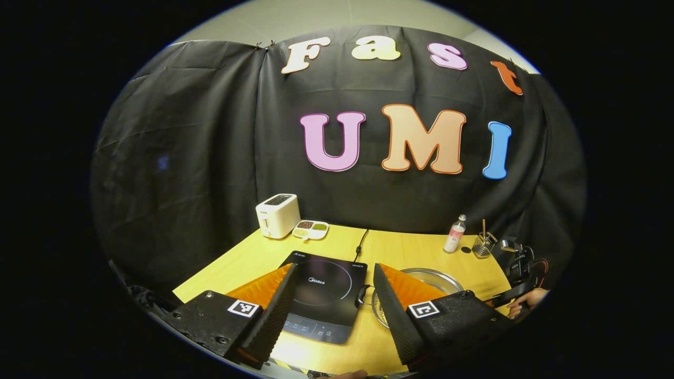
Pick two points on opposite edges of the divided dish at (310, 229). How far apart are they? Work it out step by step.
Actual size: about 15.5 cm
Edges: (293, 230), (327, 230)
Size in pixels = 327 - 293 = 34 px
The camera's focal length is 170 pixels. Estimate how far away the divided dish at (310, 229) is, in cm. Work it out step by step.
Distance = focal length * actual size / size in pixels = 170 * 15.5 / 34 = 77.5 cm
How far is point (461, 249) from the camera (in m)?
0.537
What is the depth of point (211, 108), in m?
0.528
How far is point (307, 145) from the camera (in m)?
0.728
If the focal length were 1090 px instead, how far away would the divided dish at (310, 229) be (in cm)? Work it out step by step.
Distance = focal length * actual size / size in pixels = 1090 * 15.5 / 34 = 496.9 cm
